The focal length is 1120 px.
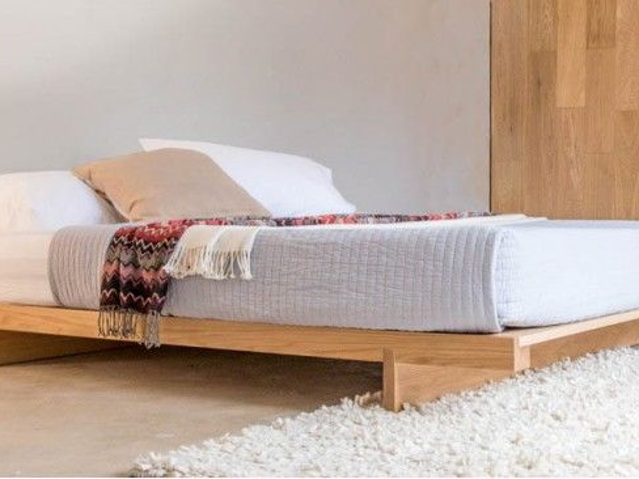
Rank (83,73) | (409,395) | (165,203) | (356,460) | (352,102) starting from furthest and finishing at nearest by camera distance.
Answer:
(352,102) > (83,73) > (165,203) > (409,395) > (356,460)

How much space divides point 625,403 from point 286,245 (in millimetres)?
906

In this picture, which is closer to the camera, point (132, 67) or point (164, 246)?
point (164, 246)

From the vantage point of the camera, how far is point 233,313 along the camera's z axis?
2877 millimetres

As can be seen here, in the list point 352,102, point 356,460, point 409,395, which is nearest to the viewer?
point 356,460

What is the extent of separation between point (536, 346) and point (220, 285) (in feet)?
3.04

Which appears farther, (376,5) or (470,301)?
(376,5)

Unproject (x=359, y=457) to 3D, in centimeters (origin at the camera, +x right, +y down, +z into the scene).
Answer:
(8, 42, 218)

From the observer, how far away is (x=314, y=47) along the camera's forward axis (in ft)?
18.1

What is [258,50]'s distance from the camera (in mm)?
5223

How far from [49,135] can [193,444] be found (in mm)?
2264

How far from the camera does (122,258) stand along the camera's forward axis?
3.08m

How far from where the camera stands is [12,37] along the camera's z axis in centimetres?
421

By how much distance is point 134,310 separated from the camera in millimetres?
3048

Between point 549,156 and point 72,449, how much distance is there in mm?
3963

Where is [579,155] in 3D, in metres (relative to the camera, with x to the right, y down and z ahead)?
(1.32, -0.43, 5.71)

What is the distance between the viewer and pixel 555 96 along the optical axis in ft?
19.0

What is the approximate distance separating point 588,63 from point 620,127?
0.37m

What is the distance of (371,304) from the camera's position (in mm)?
2650

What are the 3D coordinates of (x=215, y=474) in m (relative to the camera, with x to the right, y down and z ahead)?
(-0.19, 0.43, 2.04)

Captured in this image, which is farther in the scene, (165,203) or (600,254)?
(165,203)

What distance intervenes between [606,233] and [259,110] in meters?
2.55

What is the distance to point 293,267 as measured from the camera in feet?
9.04
